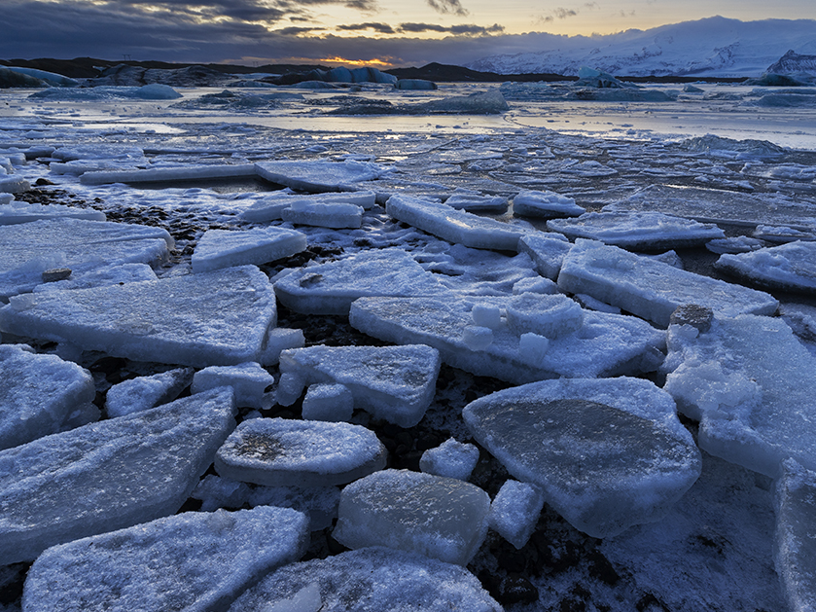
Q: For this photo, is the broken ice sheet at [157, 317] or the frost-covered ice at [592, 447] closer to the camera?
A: the frost-covered ice
